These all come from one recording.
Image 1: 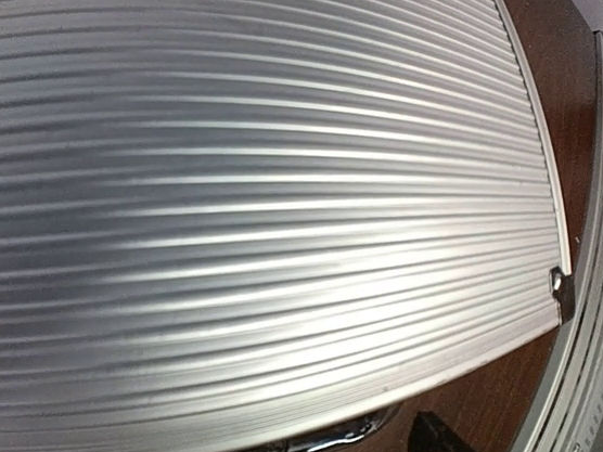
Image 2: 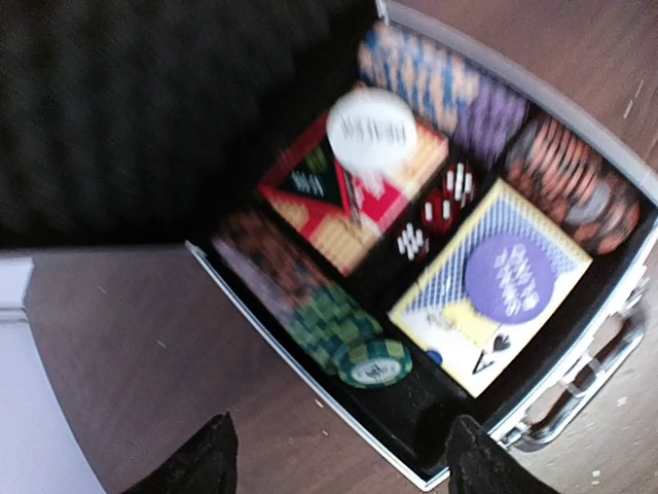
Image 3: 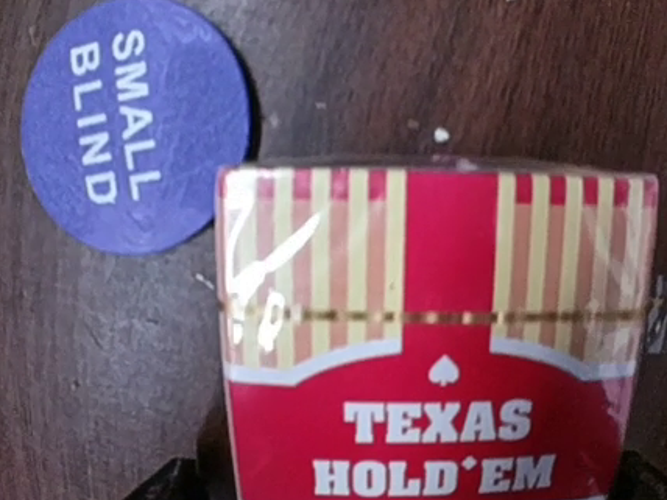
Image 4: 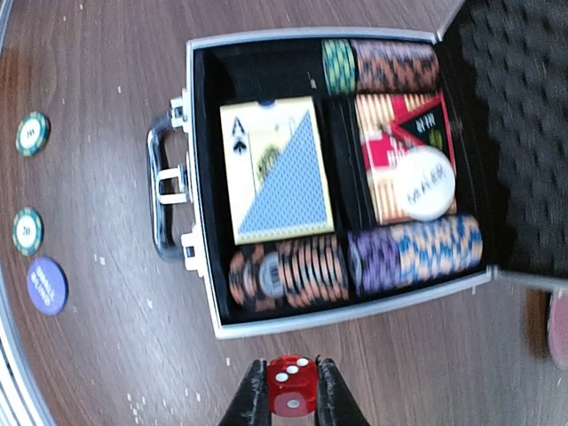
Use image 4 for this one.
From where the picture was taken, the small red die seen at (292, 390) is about 0.08 meters away.
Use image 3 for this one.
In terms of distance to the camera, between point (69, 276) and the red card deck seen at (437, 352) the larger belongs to point (69, 276).
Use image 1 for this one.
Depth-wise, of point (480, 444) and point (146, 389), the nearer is point (146, 389).
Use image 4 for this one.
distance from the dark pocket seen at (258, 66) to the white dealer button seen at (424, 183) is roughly 0.15 meters
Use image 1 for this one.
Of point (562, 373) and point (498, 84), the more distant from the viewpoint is point (562, 373).
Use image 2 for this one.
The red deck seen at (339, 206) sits 0.18 meters from the camera.
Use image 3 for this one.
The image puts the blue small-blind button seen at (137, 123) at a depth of 0.09 meters.
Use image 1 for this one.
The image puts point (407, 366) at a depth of 0.07 meters.
